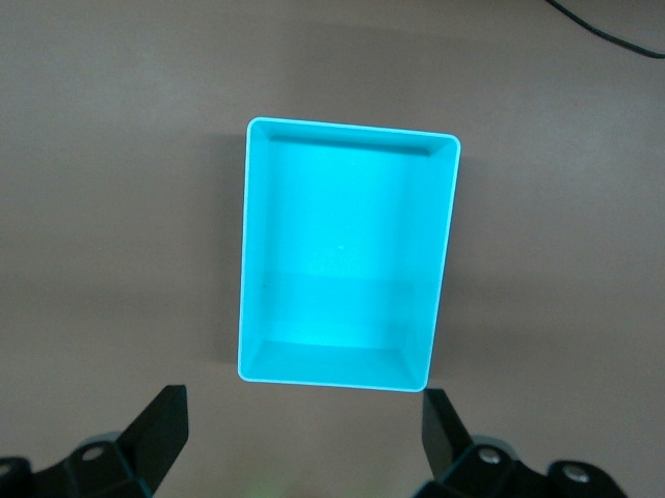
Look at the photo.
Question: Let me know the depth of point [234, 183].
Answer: ~56 centimeters.

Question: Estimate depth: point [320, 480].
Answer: ~65 centimeters.

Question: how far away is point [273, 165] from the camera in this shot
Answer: ~55 centimeters.

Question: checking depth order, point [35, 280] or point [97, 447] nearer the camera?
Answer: Point [97, 447].

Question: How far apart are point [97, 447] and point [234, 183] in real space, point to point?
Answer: ~48 centimeters.

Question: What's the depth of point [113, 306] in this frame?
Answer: ~59 centimeters.

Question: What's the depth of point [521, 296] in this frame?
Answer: ~59 centimeters.

